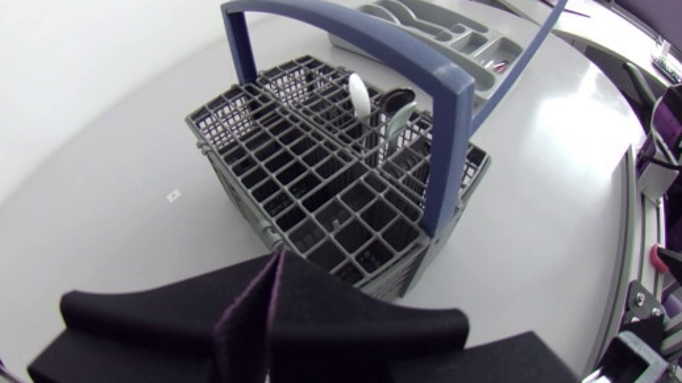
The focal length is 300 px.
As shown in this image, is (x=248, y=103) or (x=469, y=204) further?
(x=469, y=204)

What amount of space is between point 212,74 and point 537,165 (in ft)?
1.935

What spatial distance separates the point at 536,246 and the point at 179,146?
1.606 feet

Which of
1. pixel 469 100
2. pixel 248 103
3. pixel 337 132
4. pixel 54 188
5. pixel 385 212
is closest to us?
pixel 469 100

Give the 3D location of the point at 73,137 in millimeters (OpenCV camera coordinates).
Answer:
(-578, -114, 447)

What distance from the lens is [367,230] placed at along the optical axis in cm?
16.6

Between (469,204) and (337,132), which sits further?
(469,204)

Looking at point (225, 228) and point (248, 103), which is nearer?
point (248, 103)

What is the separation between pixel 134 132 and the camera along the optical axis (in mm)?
429

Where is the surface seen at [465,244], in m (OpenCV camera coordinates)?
(0.128, 0.054, 0.285)

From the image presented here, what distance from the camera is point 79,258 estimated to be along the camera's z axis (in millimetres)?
276

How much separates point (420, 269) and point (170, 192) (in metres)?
0.313

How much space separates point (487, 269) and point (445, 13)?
0.579m

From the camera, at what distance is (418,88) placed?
0.448m

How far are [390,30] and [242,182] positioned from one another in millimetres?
129

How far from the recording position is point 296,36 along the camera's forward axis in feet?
1.989

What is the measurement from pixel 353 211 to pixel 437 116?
86mm

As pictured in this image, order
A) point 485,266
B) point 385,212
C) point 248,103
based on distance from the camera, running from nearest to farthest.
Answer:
point 385,212, point 248,103, point 485,266

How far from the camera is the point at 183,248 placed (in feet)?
0.956

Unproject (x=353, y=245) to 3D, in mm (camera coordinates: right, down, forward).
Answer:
(8, 31, 170)

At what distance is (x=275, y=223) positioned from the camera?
0.166 m

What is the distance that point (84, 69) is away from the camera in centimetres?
40.6

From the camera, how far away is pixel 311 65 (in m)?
0.269
